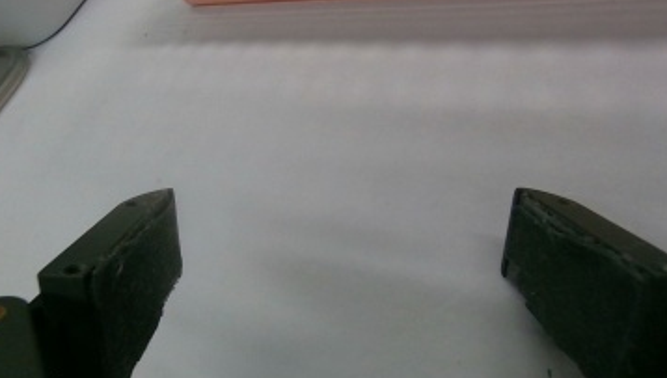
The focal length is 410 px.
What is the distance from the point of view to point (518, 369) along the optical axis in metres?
0.092

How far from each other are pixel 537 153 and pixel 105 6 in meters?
0.294

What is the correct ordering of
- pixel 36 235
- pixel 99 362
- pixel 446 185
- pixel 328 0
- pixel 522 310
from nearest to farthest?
pixel 99 362, pixel 522 310, pixel 446 185, pixel 36 235, pixel 328 0

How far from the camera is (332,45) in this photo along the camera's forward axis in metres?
0.173

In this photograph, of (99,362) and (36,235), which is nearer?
(99,362)

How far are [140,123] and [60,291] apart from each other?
0.145m

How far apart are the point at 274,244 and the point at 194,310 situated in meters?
0.032

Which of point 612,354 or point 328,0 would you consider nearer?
point 612,354

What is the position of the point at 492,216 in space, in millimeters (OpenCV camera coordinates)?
(43, 8, 113)

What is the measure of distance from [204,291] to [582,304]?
0.101m

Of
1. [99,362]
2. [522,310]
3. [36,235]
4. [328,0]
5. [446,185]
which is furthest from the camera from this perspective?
[328,0]

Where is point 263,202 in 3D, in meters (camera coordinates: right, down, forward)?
(-0.024, 0.004, 0.139)

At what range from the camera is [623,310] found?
0.199ft

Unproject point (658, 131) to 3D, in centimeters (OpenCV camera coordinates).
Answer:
(8.6, -1.5, 11.2)

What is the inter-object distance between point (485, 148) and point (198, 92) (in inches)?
5.06

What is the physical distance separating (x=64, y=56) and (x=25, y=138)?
0.236 feet

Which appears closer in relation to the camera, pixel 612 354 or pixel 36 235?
pixel 612 354

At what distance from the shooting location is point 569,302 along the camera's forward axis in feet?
0.236

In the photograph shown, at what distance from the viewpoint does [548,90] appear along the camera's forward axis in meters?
0.129

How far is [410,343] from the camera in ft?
0.332

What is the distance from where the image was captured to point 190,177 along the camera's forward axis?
156 millimetres

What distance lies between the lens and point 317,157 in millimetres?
142

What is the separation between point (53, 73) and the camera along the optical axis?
0.244m
